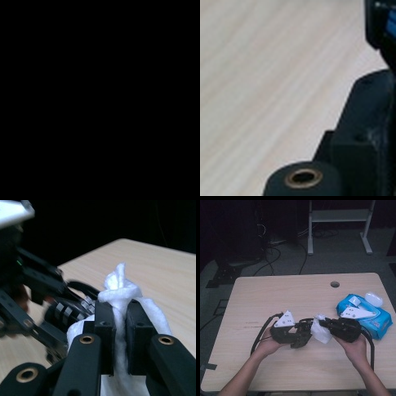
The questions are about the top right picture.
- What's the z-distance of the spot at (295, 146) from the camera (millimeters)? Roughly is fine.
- 238 mm
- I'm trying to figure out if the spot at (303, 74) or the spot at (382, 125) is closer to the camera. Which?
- The spot at (382, 125)
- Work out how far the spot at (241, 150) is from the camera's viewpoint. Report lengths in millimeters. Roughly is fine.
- 245 mm
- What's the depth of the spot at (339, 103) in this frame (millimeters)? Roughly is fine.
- 248 mm
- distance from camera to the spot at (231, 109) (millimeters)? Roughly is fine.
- 265 mm
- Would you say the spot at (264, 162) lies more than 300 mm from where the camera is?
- No
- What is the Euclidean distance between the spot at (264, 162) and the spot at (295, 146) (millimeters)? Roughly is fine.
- 16 mm
